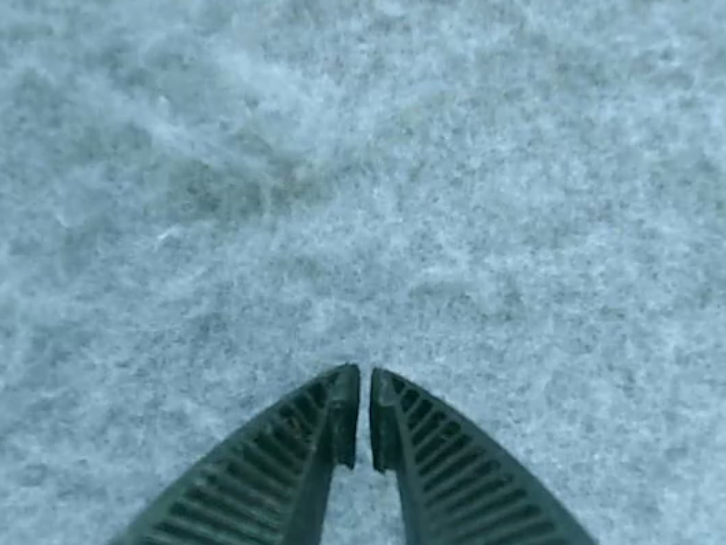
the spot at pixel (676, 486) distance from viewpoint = 125 millimeters
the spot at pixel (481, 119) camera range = 140 millimeters
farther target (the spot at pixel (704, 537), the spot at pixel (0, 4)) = The spot at pixel (0, 4)
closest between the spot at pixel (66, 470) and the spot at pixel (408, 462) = The spot at pixel (408, 462)
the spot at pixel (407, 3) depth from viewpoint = 146 millimeters
